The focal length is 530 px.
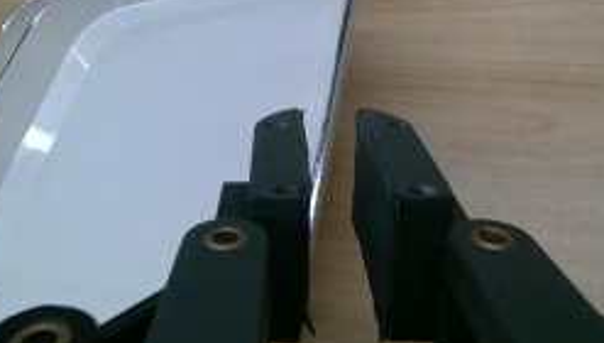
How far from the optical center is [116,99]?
0.211 metres

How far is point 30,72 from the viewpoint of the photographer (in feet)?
0.721

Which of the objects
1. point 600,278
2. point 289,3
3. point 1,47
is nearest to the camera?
point 600,278

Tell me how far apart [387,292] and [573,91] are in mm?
121

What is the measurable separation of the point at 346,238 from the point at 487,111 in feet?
0.200

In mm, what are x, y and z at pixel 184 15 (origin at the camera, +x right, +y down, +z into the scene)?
(-48, -64, 211)

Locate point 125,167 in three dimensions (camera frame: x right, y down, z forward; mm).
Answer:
(-65, -2, 194)

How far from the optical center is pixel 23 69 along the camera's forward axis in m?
0.218

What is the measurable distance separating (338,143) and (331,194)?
0.019 meters

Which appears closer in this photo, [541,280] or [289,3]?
[541,280]

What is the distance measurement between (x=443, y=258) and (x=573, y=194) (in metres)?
0.096

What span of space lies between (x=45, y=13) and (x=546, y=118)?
7.91 inches

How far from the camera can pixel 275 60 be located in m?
0.184

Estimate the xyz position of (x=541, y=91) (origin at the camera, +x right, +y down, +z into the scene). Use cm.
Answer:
(7.6, -2.5, 16.8)

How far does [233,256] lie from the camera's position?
0.067 meters

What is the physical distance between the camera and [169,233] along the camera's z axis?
0.571 feet

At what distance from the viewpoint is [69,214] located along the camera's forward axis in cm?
19.3

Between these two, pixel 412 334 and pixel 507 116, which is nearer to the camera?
pixel 412 334

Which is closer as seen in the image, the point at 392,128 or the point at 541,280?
the point at 541,280

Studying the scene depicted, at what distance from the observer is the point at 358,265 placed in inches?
6.29

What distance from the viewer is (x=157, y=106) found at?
20.1cm

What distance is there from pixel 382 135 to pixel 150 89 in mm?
139

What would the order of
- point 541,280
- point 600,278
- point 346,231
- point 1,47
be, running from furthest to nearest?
point 1,47, point 346,231, point 600,278, point 541,280
